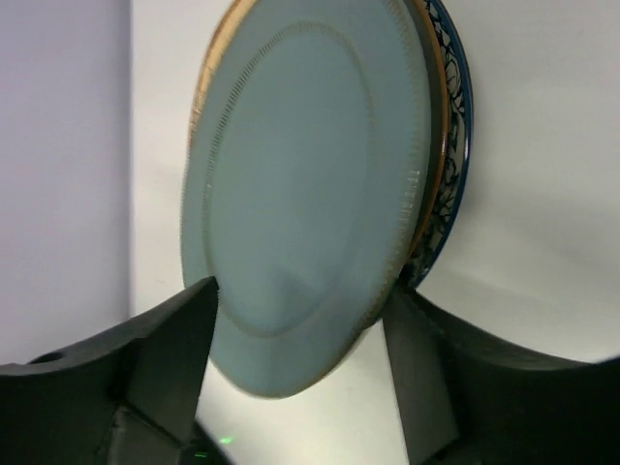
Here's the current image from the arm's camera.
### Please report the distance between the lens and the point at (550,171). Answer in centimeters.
I'd say 17.0 centimeters.

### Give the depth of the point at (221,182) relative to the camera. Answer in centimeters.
Estimated at 28.6 centimeters.

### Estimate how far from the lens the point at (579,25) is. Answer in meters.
That's 0.157 meters.

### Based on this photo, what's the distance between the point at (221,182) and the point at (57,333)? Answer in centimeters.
My estimate is 46.7 centimeters.

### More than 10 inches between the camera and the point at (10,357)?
Yep.

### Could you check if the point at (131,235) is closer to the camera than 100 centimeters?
Yep.

